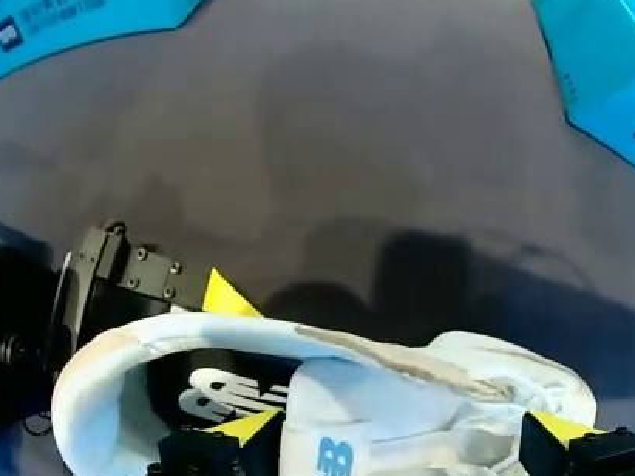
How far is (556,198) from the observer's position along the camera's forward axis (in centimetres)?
23.4

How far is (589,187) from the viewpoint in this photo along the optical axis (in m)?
0.245

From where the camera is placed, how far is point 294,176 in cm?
21.4

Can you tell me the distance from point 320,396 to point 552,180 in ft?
0.906

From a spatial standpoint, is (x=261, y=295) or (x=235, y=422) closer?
(x=235, y=422)

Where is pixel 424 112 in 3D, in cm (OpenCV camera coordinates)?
(7.9, -10.4, 24.0)

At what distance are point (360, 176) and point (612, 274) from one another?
0.266m

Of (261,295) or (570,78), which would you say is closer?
(261,295)

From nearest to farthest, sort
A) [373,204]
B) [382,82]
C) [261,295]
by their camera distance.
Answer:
[261,295]
[373,204]
[382,82]

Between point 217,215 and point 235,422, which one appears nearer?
point 235,422

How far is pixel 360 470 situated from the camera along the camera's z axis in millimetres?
90

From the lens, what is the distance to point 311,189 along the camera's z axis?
21.3 cm

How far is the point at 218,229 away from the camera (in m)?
0.201

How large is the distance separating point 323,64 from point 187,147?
0.404 feet

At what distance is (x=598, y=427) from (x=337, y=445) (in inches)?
11.30

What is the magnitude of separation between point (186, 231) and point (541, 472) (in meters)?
0.217

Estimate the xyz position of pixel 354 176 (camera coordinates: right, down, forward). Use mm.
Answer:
(24, -41, 218)

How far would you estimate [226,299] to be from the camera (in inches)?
5.90

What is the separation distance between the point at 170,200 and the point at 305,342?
156mm

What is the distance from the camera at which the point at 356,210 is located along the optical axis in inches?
8.33

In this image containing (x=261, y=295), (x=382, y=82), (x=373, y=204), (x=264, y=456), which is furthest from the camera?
(x=382, y=82)

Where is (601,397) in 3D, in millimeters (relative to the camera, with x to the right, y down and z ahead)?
(258, 143, 187)

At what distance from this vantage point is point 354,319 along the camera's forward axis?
7.62 inches
